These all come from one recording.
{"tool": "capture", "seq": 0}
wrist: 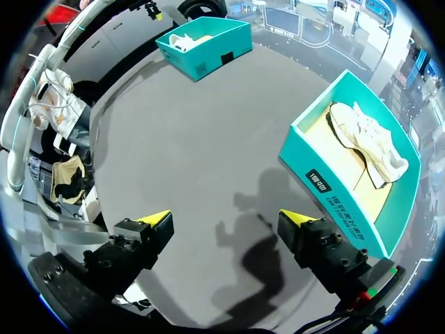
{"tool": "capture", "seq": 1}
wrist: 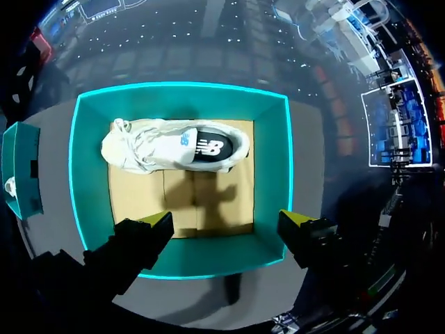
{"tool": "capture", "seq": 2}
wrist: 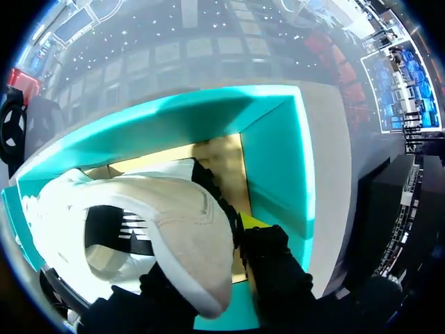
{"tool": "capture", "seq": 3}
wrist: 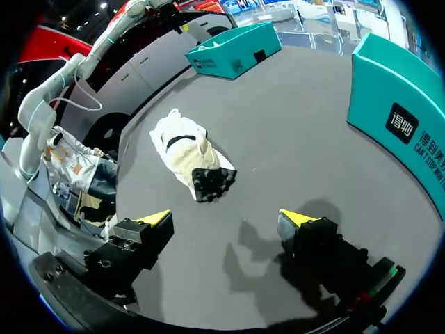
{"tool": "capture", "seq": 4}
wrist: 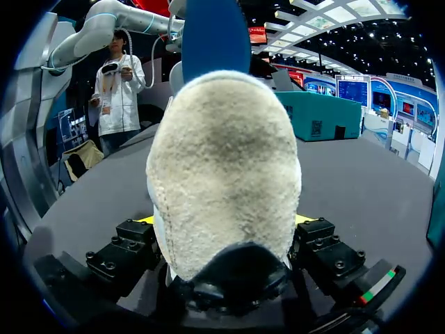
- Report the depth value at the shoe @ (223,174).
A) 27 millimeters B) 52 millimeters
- B)
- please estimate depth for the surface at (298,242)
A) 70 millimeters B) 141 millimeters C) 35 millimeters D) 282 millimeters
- A)
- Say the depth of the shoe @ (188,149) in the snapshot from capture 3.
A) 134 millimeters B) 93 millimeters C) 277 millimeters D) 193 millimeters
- D)
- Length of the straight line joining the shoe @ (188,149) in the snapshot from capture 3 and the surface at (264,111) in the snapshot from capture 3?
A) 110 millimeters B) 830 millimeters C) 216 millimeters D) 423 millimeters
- C)
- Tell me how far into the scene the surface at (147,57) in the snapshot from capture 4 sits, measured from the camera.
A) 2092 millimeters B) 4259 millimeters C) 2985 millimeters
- A)
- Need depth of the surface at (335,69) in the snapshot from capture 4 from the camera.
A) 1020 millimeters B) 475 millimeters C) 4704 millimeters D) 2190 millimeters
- C)
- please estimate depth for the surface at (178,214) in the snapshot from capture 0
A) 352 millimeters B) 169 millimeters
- A)
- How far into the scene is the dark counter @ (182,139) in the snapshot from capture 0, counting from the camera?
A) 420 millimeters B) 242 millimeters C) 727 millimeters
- A)
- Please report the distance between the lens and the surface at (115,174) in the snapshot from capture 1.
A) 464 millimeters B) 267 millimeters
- B)
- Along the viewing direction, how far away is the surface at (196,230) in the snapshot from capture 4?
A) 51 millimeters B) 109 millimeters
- A)
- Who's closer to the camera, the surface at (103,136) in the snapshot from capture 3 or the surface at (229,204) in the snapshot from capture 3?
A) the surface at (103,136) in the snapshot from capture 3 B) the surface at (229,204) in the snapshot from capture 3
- B)
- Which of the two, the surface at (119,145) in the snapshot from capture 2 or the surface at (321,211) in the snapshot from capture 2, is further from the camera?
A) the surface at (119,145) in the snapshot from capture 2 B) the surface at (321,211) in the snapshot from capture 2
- B)
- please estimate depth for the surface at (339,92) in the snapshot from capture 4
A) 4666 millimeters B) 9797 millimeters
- A)
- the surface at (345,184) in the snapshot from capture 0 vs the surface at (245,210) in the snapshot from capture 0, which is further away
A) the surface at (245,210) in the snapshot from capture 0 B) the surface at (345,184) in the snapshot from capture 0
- A)
